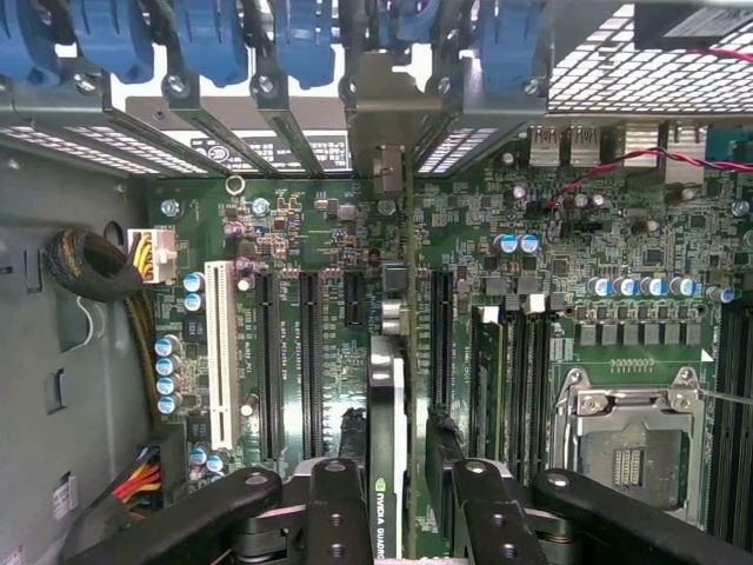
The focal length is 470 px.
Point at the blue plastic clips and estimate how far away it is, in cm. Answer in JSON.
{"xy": [300, 34], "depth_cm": 9.1}
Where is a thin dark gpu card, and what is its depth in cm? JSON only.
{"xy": [390, 452], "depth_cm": 14.6}
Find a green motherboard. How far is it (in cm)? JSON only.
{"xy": [565, 234], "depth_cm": 21.9}
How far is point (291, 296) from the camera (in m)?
0.219
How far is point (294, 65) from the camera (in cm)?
9.6
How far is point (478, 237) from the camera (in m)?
0.219
